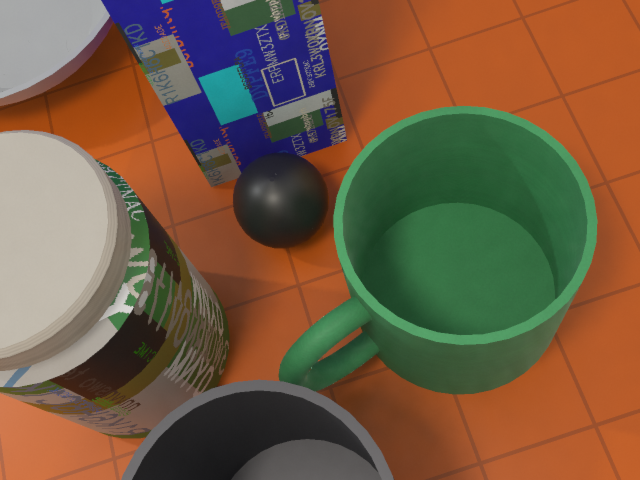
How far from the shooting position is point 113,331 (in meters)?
0.226

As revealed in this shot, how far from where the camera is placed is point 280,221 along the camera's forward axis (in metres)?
0.314

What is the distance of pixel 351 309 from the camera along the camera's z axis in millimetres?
260

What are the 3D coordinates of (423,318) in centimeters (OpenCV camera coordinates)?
(4.2, 3.2, 32.1)

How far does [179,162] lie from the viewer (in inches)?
14.48

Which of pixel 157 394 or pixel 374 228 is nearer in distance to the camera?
pixel 157 394

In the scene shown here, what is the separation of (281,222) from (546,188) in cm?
10.1

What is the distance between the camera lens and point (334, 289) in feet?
1.099

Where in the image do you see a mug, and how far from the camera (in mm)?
[453, 253], 330 mm

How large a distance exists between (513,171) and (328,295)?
92 mm

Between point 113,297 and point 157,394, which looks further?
point 157,394

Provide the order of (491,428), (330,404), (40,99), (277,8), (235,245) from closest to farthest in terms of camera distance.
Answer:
(330,404), (277,8), (491,428), (235,245), (40,99)

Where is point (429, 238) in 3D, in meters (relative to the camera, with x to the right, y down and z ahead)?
(0.046, -0.001, 0.333)

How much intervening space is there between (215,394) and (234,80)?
125 millimetres

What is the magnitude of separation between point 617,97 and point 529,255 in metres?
0.086

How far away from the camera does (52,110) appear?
0.388m

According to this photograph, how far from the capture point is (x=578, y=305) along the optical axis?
319 millimetres

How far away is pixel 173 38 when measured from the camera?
265 millimetres
